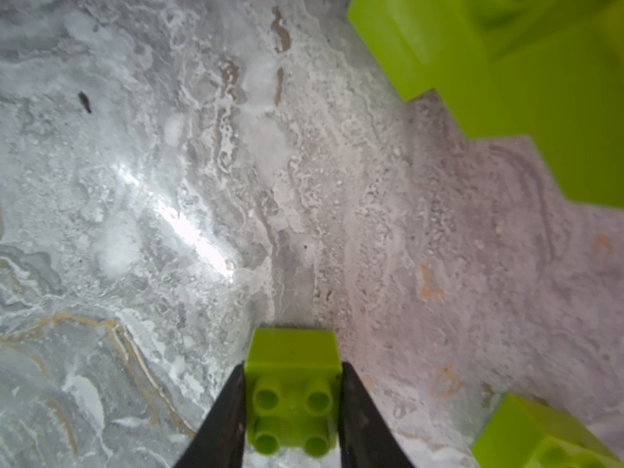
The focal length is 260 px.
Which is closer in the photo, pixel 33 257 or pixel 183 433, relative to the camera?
pixel 33 257

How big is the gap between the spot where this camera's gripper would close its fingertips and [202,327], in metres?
0.040

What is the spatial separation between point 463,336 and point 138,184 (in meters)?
0.136

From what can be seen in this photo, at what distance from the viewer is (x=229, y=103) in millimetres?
85

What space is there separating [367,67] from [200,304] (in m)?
0.100

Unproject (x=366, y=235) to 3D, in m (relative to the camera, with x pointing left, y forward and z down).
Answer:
(-0.020, 0.099, 0.000)

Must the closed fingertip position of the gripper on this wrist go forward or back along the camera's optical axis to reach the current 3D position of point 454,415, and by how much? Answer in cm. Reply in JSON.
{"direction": "forward", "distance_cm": 2.5}

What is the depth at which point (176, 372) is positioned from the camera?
109 millimetres

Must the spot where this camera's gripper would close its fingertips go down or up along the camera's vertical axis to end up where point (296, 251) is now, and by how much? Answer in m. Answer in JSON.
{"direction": "up", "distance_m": 0.043}

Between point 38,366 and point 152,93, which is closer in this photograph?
point 152,93

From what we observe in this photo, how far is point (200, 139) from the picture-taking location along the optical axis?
0.087 metres

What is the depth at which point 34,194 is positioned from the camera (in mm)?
88

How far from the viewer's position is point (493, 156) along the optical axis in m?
0.095

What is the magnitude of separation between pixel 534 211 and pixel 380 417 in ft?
0.278

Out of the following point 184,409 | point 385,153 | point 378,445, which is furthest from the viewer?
point 184,409

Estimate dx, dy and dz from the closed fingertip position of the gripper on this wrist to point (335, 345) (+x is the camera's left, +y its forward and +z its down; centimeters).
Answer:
(-1.6, 0.0, -1.2)

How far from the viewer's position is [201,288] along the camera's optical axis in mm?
100

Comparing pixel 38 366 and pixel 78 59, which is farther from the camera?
pixel 38 366

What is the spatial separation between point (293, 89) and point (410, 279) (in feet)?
0.251

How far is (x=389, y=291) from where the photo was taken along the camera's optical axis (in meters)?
0.105

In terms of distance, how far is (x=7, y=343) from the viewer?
0.101 meters

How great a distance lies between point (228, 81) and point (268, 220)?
45 millimetres

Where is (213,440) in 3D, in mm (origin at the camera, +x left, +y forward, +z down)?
(24, 63, 47)

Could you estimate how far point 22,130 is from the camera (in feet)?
0.270

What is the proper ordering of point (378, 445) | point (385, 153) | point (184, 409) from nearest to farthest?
1. point (378, 445)
2. point (385, 153)
3. point (184, 409)

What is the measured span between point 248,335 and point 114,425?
7.8cm

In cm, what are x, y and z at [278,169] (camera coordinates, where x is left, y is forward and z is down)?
(1.2, 9.1, -2.1)
